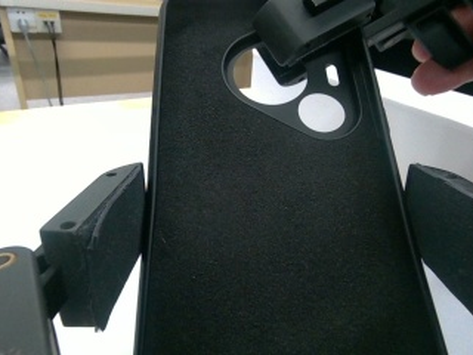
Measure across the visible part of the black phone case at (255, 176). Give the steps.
True size ≈ 7.2 cm
Edge pixels: (149, 176), (397, 177)
Size in the image = √((397 − 149)² + (177 − 176)²) = 248 px
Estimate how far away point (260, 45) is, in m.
0.125
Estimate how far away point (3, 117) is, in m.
0.411
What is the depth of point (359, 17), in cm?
11.3
